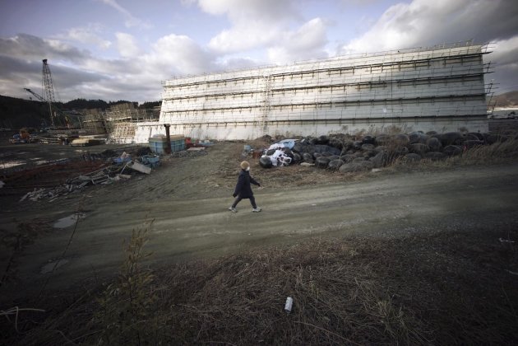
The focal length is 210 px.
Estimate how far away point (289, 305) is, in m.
3.179
